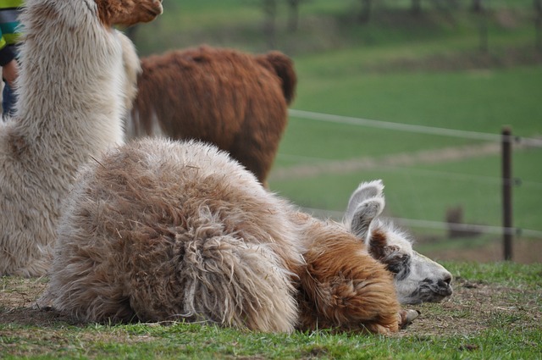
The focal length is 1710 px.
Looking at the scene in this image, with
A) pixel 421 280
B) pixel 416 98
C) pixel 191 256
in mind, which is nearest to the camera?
pixel 191 256

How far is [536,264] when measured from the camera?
13.9m

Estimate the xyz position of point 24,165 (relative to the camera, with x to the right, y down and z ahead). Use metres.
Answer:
(-1.55, -0.09, 10.73)

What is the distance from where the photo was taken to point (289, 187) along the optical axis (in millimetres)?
43906

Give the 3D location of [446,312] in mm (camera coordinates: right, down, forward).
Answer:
(937, 709, 9109)

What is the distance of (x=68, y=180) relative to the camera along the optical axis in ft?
35.5

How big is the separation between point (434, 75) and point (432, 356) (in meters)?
72.5

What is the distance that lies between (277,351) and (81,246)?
1478mm

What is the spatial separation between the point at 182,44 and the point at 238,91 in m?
60.8

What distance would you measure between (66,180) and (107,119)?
594mm

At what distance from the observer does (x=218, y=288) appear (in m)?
6.98

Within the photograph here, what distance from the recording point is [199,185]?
7551 millimetres

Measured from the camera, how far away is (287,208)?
8.33 metres

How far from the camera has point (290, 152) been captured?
51750mm

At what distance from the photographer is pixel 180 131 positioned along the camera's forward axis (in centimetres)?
1709

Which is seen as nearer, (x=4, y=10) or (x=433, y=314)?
(x=433, y=314)

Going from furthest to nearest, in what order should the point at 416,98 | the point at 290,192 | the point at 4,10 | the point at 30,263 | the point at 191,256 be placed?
the point at 416,98, the point at 290,192, the point at 4,10, the point at 30,263, the point at 191,256

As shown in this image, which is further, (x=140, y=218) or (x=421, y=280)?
(x=421, y=280)

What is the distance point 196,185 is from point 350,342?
3.84ft

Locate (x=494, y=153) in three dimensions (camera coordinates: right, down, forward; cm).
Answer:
(711, -83, 5419)

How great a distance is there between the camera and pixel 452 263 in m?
13.5

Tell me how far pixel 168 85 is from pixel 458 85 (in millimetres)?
58599

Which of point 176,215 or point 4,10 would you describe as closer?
point 176,215
